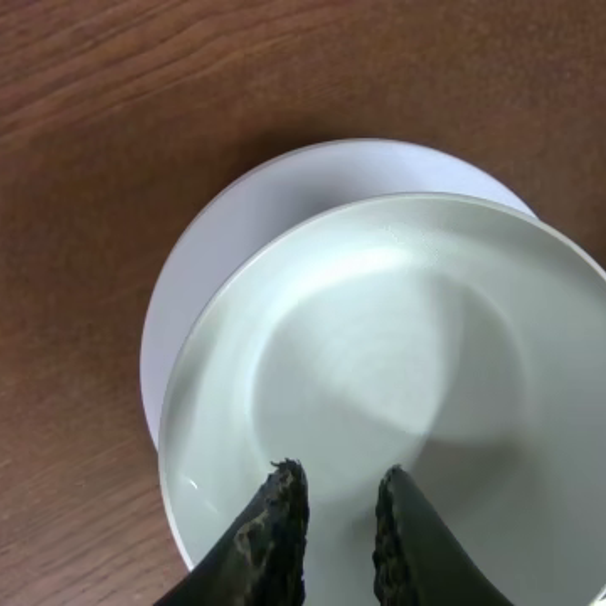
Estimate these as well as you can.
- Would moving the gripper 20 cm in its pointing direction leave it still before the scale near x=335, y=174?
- no
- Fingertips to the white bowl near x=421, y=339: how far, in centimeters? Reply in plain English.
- 8.4 cm, roughly.
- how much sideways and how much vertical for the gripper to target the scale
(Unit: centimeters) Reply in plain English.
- I'd say 0.4 cm left and 3.4 cm up.
